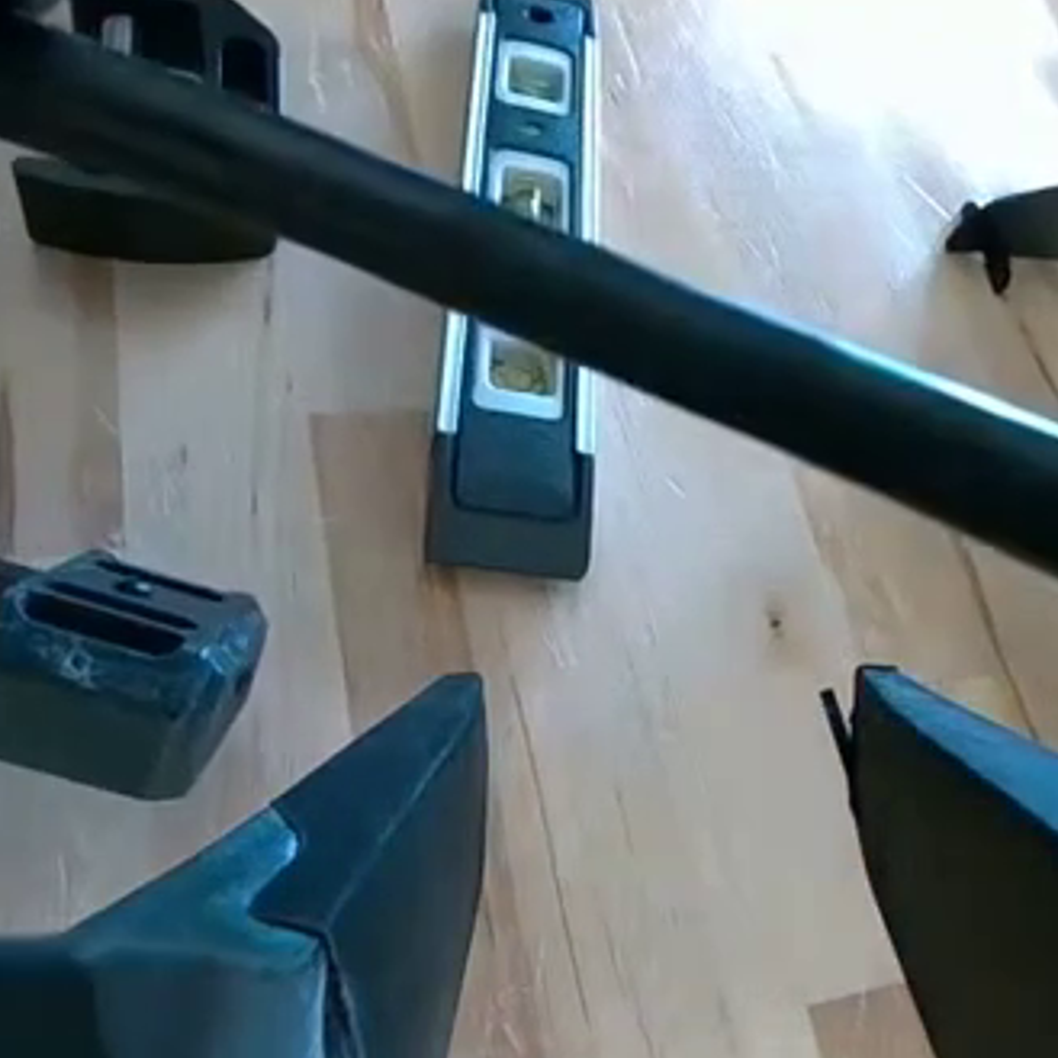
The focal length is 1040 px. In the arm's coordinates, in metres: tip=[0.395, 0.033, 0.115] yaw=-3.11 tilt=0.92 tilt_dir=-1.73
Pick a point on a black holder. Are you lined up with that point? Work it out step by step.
Black holder: pixel (94, 213)
Spot straight below the gripper: (479, 930)
Offset right in the image ~ -0.108 m
Offset up in the image ~ 0.160 m
Image right, in the arm's axes = (cos(yaw), sin(yaw)) = (cos(-3.11), sin(-3.11)) = (-1.000, -0.032)
Image up, in the arm's axes = (-sin(yaw), cos(yaw)) = (0.032, -1.000)
Move = offset right * image right + offset up * image up = -0.108 * (-1.000, -0.032) + 0.160 * (0.032, -1.000) = (0.113, -0.157) m
Goal = tip + move = (0.395, 0.033) + (0.113, -0.157) = (0.508, -0.124) m
Distance to move = sqrt(0.113**2 + (-0.157)**2) = 0.193 m
Lined up (within 0.02 m)? 0.193 >= 0.02, so no
